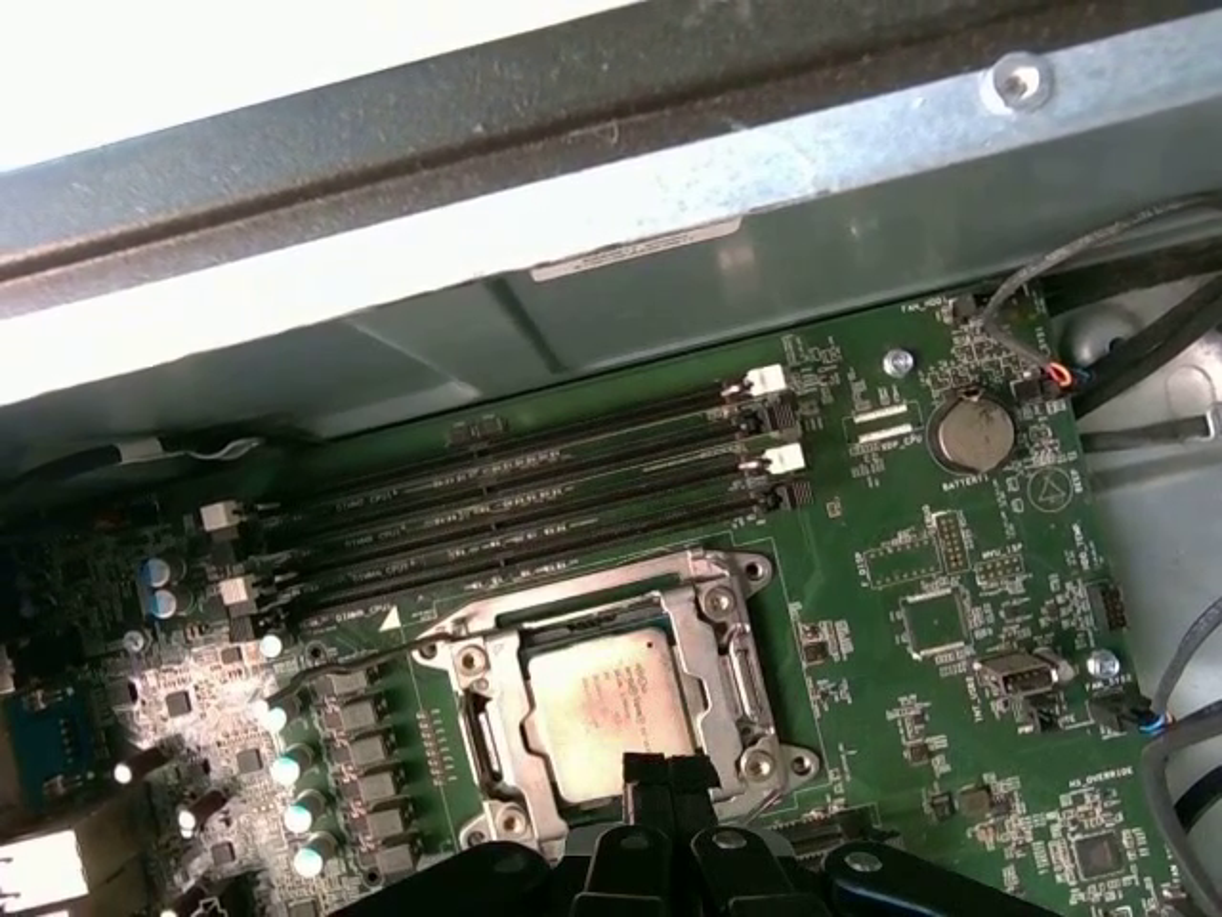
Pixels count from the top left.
Query: What's the minimum gripper opening that fits around the coin battery, in cm?
Result: 2.2 cm
Query: how far the coin battery at pixel column 970, row 430 from the cpu cover at pixel column 722, row 669
A. 5.6 cm B. 9.3 cm
Result: B.
